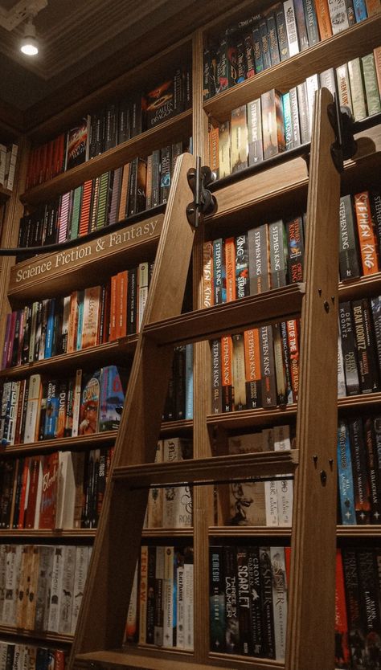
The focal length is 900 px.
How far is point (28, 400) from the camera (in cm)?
278.9
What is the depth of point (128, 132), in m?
2.894
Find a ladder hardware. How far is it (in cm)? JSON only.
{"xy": [342, 133], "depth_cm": 204.4}
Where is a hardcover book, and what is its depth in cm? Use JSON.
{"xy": [89, 404], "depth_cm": 261.6}
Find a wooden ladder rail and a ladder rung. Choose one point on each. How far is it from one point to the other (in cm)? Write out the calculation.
Wooden ladder rail: pixel (136, 435), depth: about 186.3 cm
Ladder rung: pixel (209, 468), depth: about 168.2 cm
Difference across the image: about 15.3 cm
Depth difference = 186.3 - 168.2 = 18.1 cm
Total distance = sqrt(difference across the image^2 + depth difference^2) = sqrt(15.3^2 + 18.1^2) = 23.7 cm
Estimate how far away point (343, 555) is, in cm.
198.9
